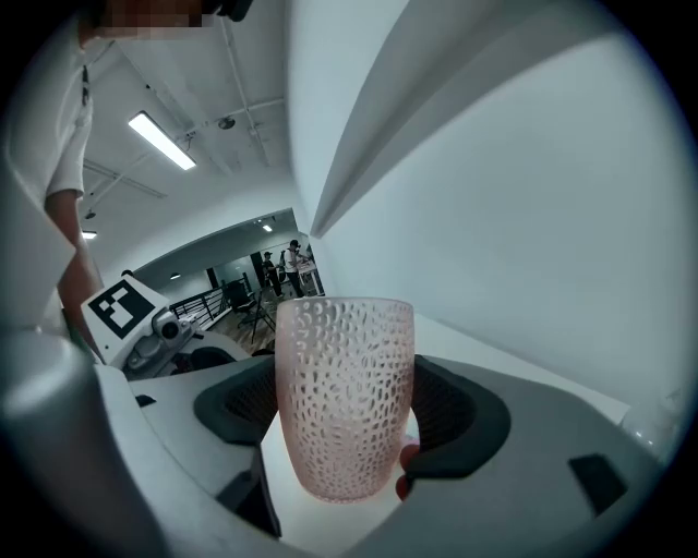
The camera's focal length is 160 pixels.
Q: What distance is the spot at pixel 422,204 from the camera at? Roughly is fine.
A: The depth of the spot at pixel 422,204 is 49 cm.
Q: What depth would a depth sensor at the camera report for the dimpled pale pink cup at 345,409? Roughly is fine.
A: From the viewpoint of this photo, the dimpled pale pink cup at 345,409 is 6 cm away.
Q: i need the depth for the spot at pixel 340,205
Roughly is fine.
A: Measured from the camera, the spot at pixel 340,205 is 132 cm away.
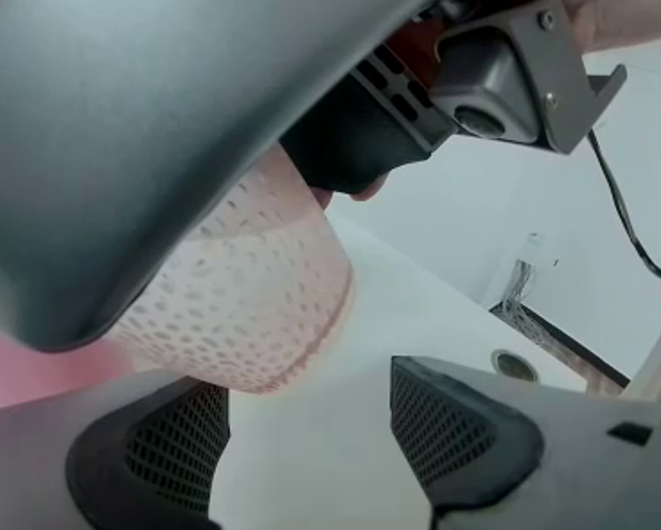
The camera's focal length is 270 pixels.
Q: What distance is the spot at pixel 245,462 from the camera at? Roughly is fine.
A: The depth of the spot at pixel 245,462 is 15 cm.
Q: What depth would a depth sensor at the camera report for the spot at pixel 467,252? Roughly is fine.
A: From the viewpoint of this photo, the spot at pixel 467,252 is 136 cm away.
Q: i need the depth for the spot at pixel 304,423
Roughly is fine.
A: Measured from the camera, the spot at pixel 304,423 is 19 cm away.
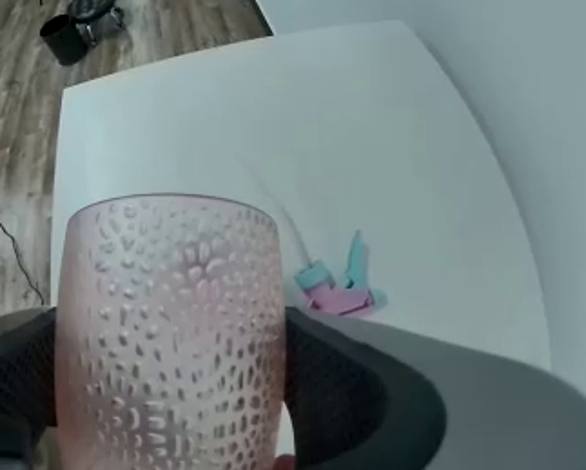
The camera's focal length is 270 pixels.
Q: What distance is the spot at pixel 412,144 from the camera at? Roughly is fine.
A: The depth of the spot at pixel 412,144 is 36 cm.
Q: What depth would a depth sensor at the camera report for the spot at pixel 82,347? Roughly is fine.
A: From the viewpoint of this photo, the spot at pixel 82,347 is 6 cm away.
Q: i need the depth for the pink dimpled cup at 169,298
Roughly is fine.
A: Measured from the camera, the pink dimpled cup at 169,298 is 6 cm away.
